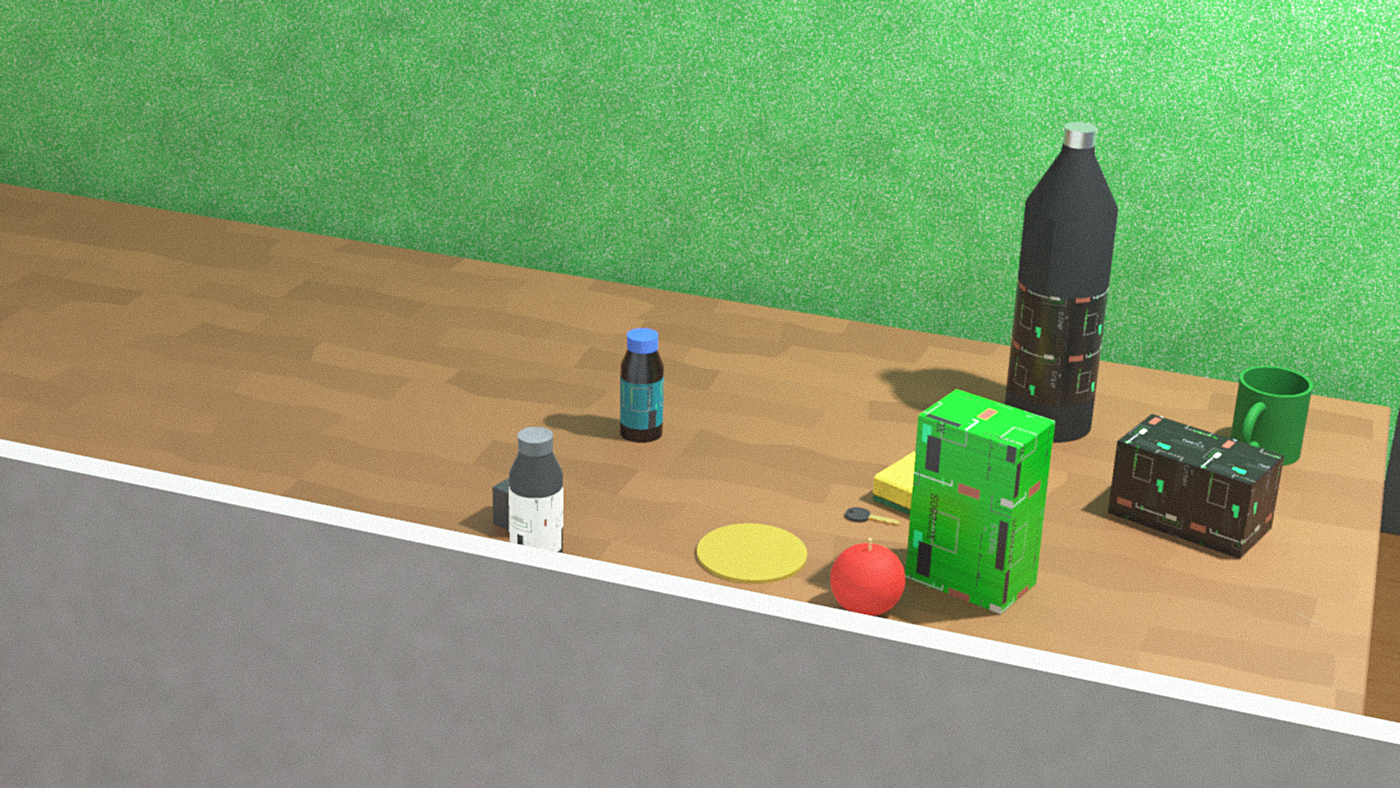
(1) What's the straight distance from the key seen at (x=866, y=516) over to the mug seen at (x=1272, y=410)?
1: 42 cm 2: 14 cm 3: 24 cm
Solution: 1
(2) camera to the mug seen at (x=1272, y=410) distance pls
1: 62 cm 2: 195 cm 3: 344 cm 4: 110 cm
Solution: 2
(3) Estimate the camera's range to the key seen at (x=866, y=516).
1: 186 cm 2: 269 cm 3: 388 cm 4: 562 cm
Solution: 1
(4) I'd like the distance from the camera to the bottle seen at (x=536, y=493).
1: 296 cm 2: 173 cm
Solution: 2
